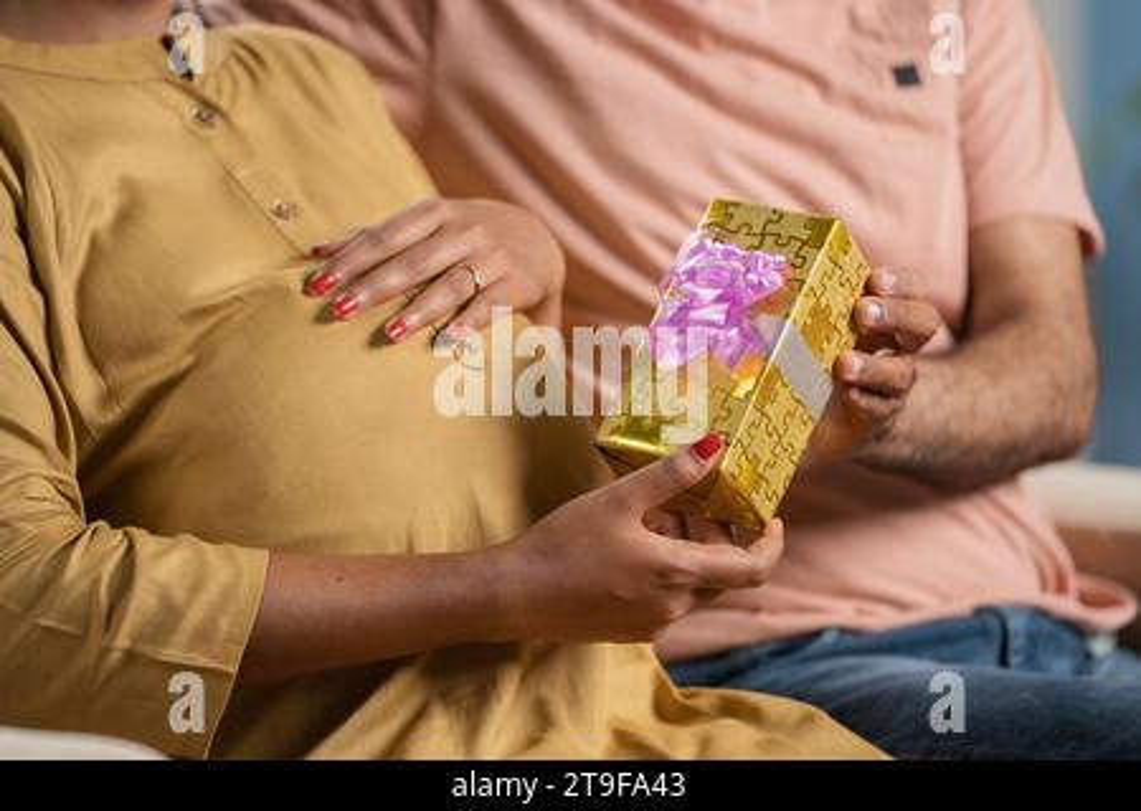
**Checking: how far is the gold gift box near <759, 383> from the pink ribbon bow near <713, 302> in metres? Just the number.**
0.06

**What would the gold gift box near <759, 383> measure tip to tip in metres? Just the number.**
0.16

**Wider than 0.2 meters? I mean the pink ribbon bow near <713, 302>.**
No.

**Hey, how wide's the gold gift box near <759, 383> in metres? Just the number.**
0.10

